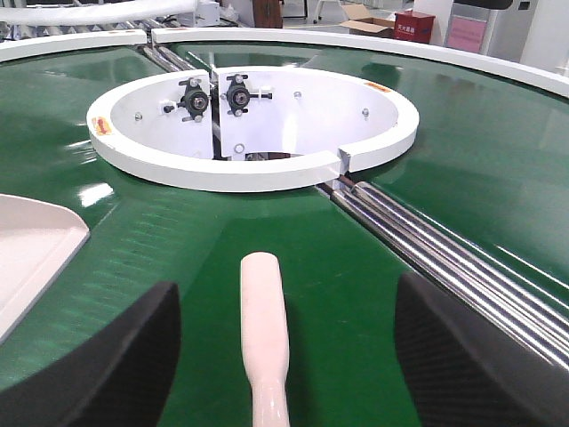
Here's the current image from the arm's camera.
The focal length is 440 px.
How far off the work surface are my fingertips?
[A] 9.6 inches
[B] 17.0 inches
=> A
